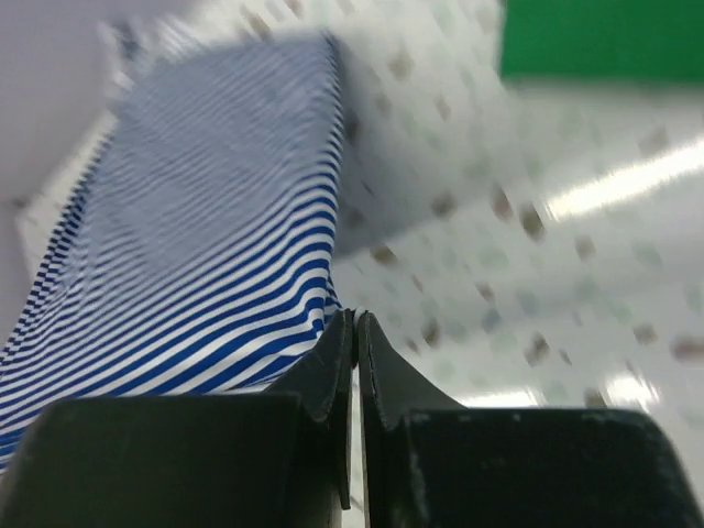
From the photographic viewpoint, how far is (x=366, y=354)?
103 millimetres

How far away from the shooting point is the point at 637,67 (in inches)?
8.49

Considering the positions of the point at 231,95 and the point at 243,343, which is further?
the point at 231,95

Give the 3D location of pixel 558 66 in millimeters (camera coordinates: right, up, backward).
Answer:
(109, 112, -235)

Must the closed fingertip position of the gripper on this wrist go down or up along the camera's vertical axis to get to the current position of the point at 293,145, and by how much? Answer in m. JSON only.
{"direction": "up", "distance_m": 0.095}

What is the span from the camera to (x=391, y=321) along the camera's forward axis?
12.69 inches

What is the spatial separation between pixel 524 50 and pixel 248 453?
27.3cm

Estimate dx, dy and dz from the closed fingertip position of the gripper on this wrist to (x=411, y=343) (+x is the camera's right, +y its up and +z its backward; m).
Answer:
(0.039, -0.035, -0.165)

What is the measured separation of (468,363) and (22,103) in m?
0.63

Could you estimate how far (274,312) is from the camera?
0.21 m

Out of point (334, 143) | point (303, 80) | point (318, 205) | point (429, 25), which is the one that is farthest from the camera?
point (303, 80)

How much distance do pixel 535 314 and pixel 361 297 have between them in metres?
0.13

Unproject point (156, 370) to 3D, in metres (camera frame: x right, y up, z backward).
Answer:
(-0.103, -0.050, -0.217)

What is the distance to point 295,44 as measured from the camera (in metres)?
0.32

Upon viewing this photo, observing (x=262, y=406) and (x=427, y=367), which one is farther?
(x=427, y=367)

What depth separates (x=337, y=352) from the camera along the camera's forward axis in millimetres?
104

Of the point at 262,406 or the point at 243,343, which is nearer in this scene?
the point at 262,406

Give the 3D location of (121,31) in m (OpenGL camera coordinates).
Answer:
(-0.262, 0.262, -0.467)

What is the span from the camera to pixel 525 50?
243 mm

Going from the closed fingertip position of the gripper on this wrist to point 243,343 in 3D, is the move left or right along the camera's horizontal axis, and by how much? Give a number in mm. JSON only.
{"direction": "left", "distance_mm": 54}

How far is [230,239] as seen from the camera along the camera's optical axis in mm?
249

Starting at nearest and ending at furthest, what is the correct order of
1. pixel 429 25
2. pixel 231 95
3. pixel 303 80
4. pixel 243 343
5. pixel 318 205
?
1. pixel 243 343
2. pixel 318 205
3. pixel 429 25
4. pixel 303 80
5. pixel 231 95

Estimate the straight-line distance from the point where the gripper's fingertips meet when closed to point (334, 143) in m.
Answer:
0.14

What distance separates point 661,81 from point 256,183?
0.22m

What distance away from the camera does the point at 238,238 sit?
0.25 meters

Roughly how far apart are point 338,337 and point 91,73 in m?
0.57

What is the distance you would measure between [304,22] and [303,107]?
0.318ft
